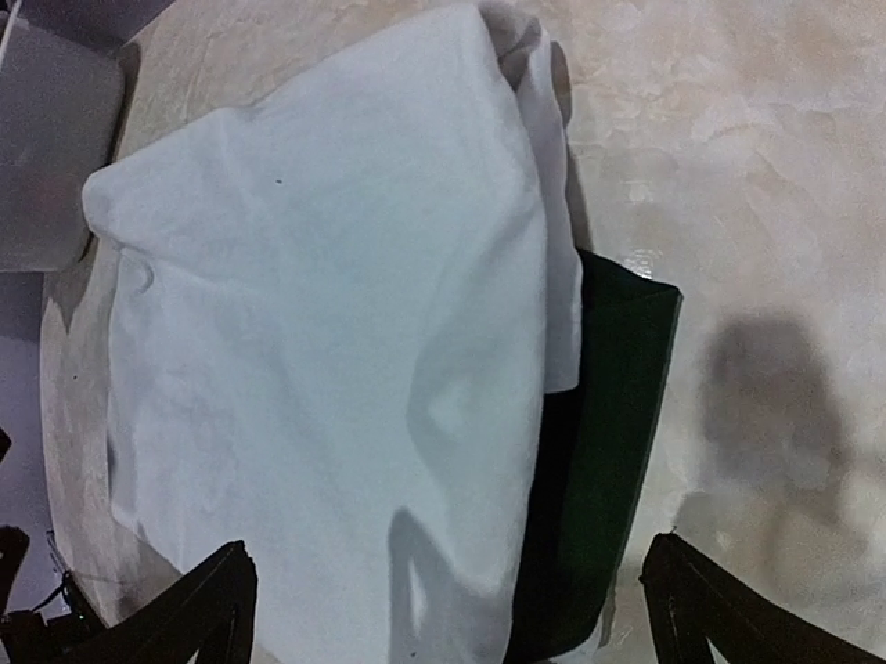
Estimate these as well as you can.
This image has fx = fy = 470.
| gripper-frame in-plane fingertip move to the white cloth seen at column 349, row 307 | Left: 1 in, up: 1 in. |
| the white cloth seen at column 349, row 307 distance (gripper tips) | 4 in. |
